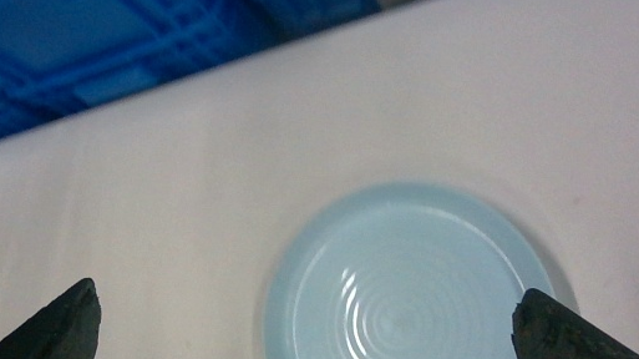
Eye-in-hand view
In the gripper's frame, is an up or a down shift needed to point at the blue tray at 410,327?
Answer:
It's down.
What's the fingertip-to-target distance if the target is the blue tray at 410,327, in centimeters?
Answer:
The gap is 24.3 cm.
